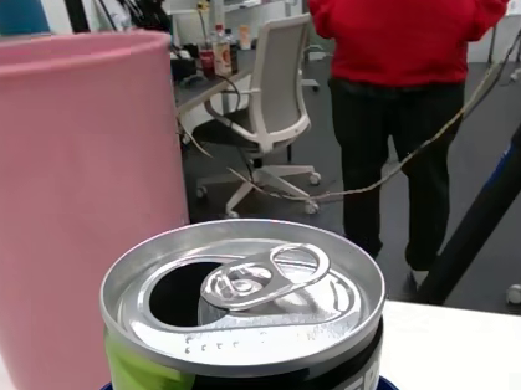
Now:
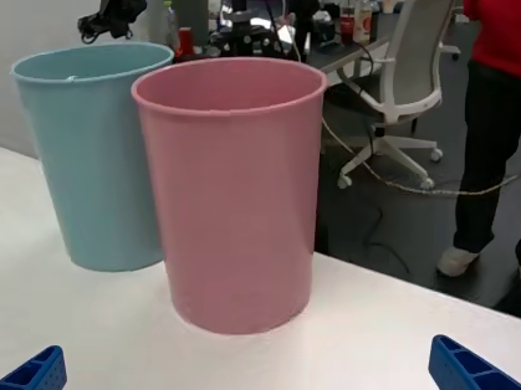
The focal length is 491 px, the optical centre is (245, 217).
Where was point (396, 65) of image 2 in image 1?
[261, 94]
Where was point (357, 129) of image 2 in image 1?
[235, 165]
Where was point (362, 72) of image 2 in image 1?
[231, 107]
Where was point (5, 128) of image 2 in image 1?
out of view
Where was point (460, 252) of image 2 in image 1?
hidden
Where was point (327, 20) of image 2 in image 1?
[187, 57]
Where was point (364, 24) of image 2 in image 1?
[224, 56]
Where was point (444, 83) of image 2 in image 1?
[309, 113]
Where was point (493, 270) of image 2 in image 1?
[388, 278]
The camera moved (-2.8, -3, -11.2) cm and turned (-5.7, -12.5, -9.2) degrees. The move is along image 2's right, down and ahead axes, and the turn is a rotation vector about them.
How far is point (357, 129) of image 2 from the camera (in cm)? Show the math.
Match in image 1: (235, 165)
Lens distortion: small
Without the rotation = (235, 165) rotated by (5.7, 12.5, 9.2) degrees = (357, 121)
Shift in y = 121 - 129 = -8 px, too small to triangulate
Estimated depth ~ 306.9 cm
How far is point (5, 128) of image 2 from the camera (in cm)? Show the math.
Match in image 1: out of view, so can't triangulate
Estimated depth ~ 161.3 cm
